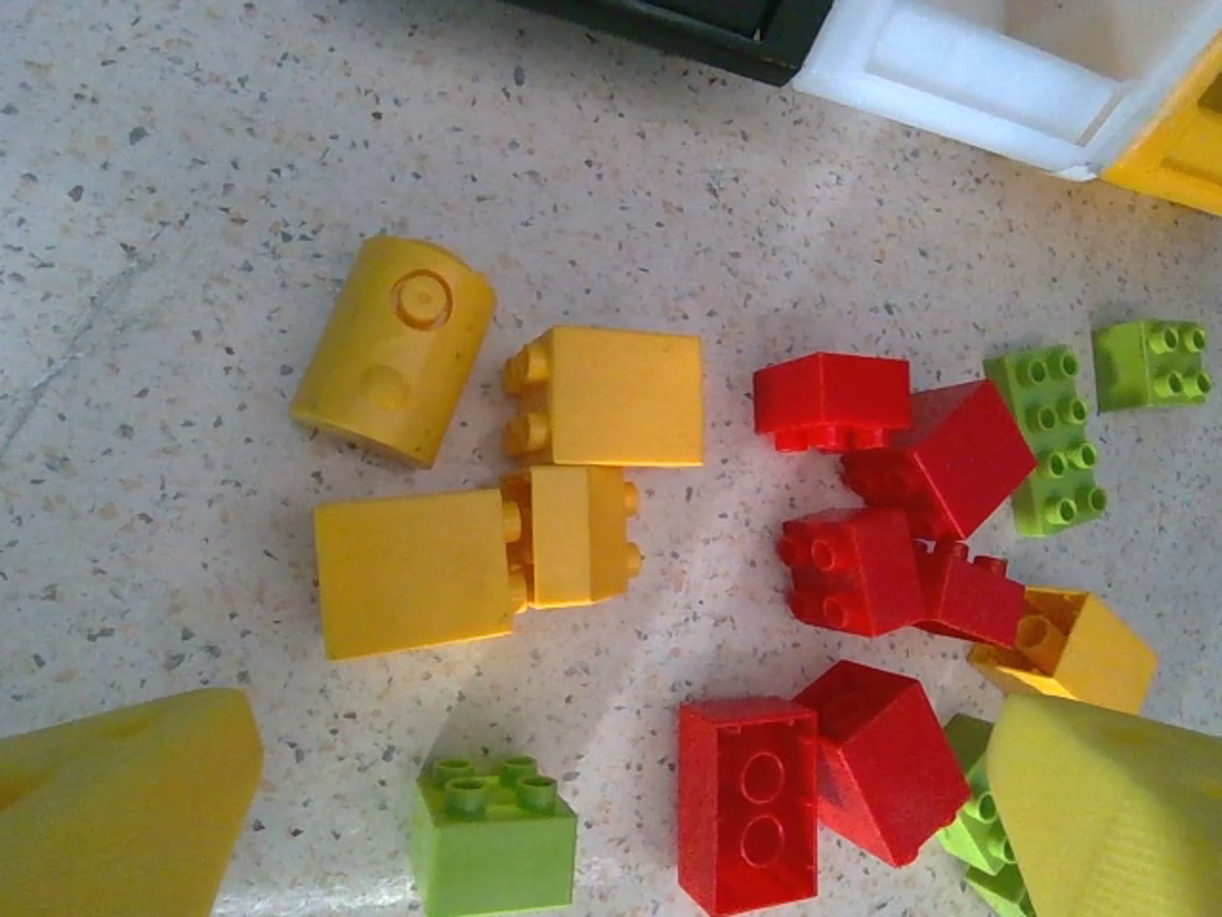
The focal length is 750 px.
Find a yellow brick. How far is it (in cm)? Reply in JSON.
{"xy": [608, 396], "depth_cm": 17.2}
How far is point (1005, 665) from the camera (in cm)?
23.5
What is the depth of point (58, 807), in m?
0.063
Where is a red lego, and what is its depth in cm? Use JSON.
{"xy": [749, 822], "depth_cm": 18.9}
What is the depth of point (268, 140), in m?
0.178
